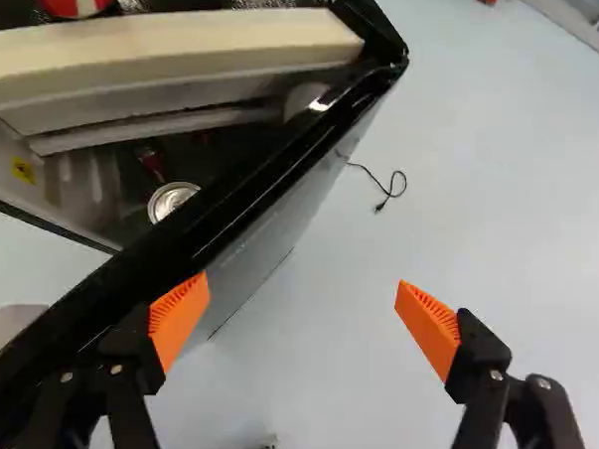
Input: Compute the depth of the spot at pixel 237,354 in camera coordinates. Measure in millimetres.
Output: 821 millimetres.
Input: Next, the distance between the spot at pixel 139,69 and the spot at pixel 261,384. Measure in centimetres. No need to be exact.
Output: 92 centimetres.
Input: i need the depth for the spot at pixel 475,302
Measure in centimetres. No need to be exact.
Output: 107 centimetres.
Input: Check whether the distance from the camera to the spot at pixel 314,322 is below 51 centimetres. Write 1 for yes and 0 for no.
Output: 0
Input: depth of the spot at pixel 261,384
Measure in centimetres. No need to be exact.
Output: 81 centimetres.
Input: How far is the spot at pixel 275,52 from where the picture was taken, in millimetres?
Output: 225 millimetres.
